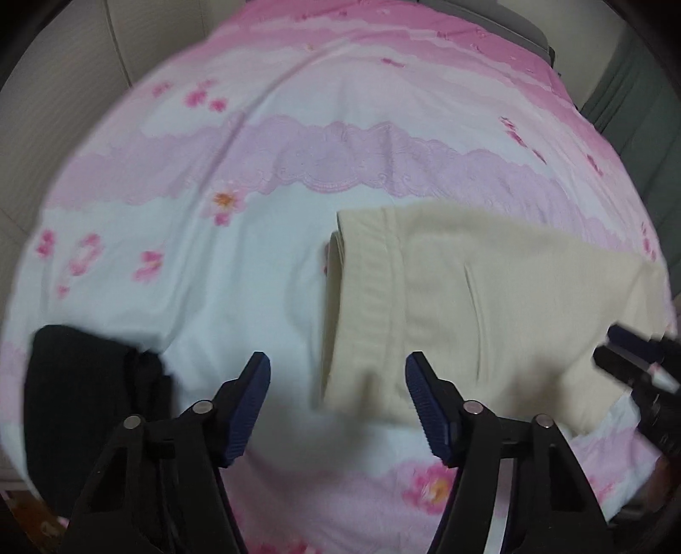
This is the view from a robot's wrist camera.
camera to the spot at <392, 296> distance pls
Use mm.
It's roughly 171 mm from the lens.
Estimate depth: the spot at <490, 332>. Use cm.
18.5 cm from the camera.
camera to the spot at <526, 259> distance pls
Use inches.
8.7 in.
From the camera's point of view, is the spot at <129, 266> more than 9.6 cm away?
yep
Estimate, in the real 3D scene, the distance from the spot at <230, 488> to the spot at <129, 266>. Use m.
Looks like 0.244 m.
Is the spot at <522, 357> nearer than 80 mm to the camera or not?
nope
